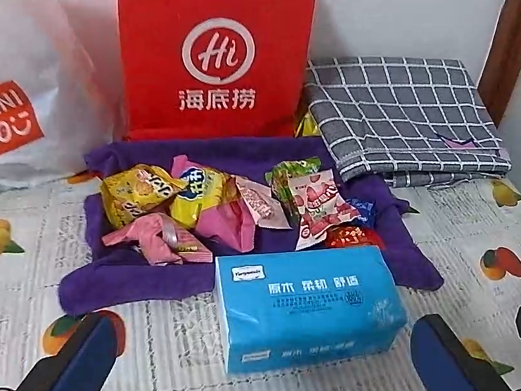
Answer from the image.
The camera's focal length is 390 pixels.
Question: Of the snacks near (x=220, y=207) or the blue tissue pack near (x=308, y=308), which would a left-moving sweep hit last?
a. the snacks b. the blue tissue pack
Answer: a.

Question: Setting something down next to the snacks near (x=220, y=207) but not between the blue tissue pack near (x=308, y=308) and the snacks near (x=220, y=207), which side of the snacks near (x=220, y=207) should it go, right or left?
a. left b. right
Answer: a.

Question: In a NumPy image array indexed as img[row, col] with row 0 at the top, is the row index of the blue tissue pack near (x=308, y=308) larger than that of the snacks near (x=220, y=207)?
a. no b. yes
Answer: b.

